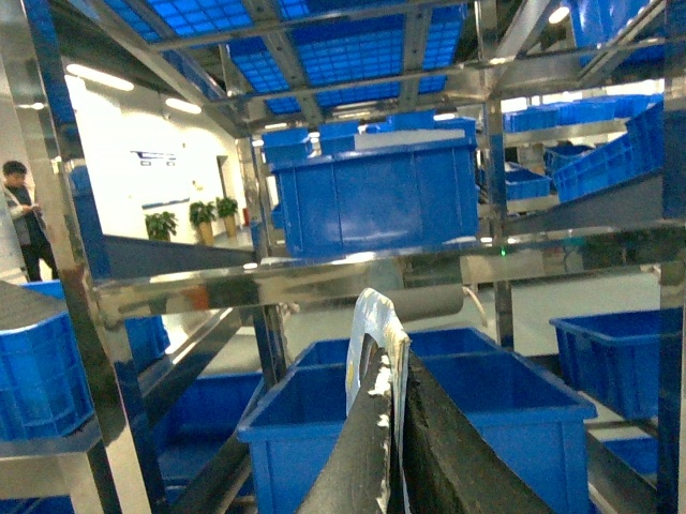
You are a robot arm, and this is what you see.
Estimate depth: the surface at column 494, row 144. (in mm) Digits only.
1107
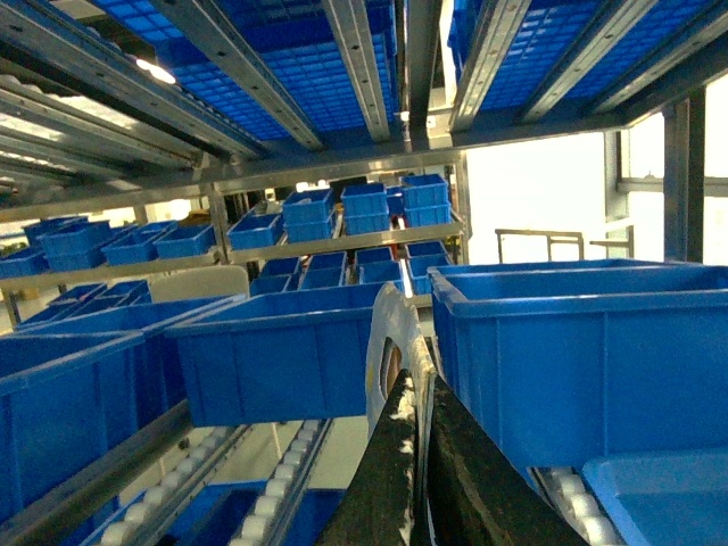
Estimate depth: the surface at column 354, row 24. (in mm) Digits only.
480
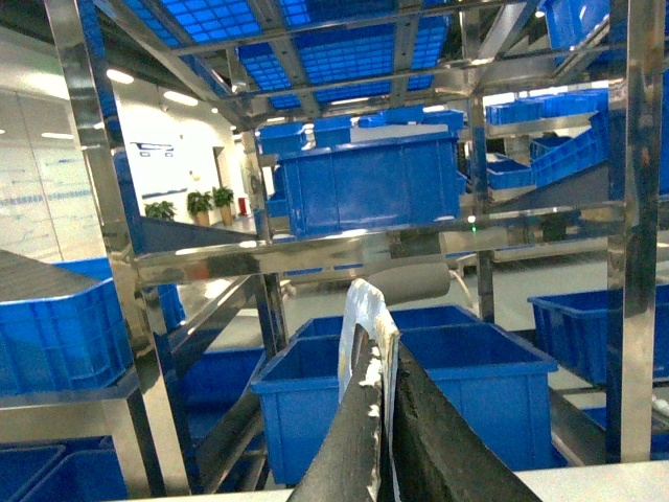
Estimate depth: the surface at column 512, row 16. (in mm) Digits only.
819
